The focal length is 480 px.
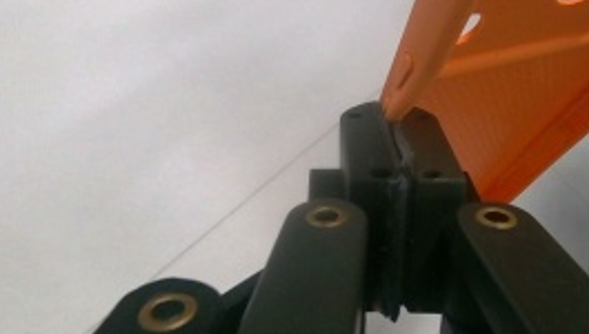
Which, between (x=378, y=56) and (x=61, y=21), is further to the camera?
(x=378, y=56)

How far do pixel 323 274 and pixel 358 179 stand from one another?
28 mm

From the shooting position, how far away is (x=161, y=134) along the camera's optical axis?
0.796 feet

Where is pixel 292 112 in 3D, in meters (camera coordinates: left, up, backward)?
(0.000, 0.030, -0.270)

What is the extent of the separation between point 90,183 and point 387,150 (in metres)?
0.164

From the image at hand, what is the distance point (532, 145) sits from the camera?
167mm

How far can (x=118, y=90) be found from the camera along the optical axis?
0.246 m

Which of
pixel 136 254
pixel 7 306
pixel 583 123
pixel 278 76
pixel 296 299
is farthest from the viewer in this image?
pixel 278 76

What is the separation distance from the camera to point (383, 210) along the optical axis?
90 mm

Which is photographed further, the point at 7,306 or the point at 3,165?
the point at 3,165

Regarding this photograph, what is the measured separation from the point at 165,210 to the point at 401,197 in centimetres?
16.0

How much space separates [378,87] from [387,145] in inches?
7.98

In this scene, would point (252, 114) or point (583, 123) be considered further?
point (252, 114)

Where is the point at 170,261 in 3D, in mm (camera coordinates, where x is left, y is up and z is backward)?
(54, -42, -218)

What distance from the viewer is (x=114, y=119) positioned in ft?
0.784

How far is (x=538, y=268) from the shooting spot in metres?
0.063

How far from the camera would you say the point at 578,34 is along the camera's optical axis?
12.0 centimetres

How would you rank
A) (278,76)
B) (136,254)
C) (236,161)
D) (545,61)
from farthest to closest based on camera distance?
(278,76)
(236,161)
(136,254)
(545,61)

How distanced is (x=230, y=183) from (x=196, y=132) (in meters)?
0.031

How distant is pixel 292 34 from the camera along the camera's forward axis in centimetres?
29.4

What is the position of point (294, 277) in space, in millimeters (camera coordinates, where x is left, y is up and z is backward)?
(0, -15, -66)

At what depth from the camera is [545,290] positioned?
5.9 cm
